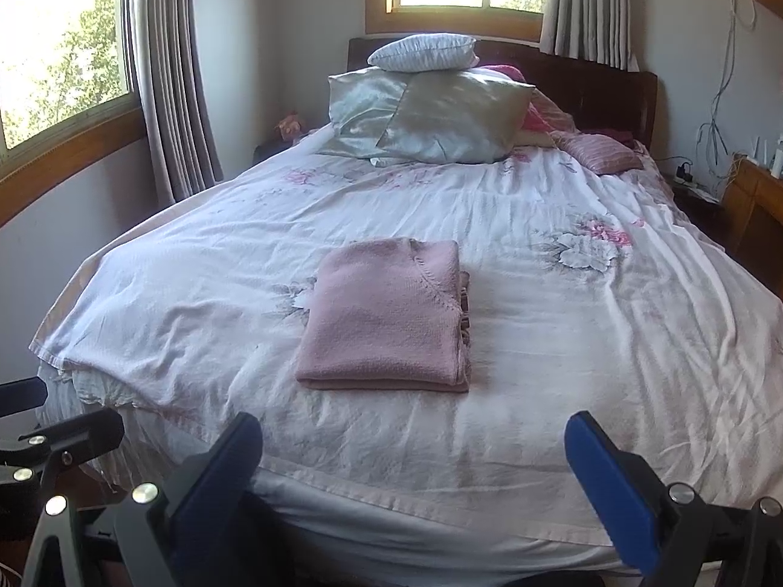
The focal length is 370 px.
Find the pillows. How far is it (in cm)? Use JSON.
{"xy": [443, 112], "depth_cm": 110.2}
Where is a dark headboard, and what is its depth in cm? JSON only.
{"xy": [594, 79], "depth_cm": 155.7}
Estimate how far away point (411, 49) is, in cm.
104.1
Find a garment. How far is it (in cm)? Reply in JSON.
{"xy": [388, 314], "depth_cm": 47.7}
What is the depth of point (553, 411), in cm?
41.0
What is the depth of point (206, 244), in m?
0.68
